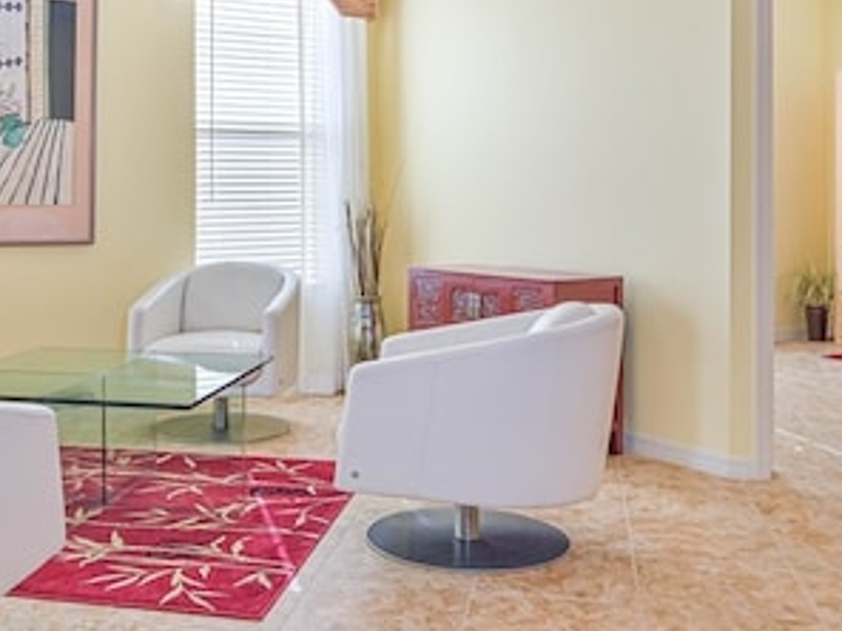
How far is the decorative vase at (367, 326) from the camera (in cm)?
594.1
